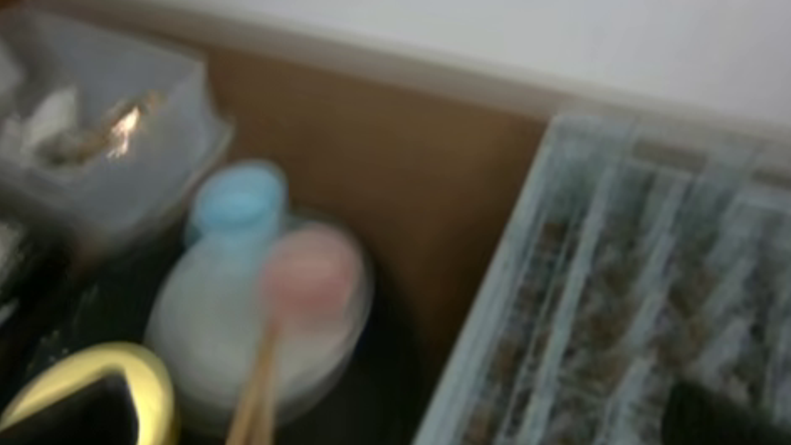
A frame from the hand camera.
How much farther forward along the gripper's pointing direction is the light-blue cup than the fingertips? Close to 35.5 cm.
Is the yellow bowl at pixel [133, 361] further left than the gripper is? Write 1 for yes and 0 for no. 1
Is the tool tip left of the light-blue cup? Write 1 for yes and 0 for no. 0
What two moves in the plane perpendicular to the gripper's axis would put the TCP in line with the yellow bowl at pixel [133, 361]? It's 19.9 cm to the left and 21.3 cm down in the gripper's frame.
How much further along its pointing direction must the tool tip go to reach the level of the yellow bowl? About 25.3 cm.
